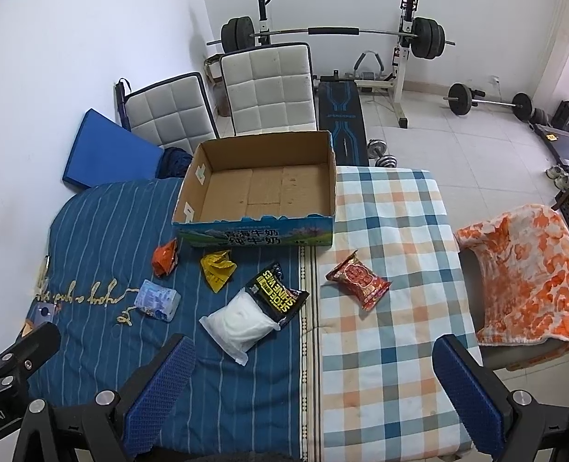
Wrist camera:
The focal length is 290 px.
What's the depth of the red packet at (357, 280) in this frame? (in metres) ~0.56 metres.
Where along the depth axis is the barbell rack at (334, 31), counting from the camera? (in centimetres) ~168 centimetres.
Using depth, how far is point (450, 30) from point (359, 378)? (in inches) ~102 inches.
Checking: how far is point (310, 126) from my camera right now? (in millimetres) ~1438 millimetres.
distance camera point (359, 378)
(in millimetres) ~486 millimetres.
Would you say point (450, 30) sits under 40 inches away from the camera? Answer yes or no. No.
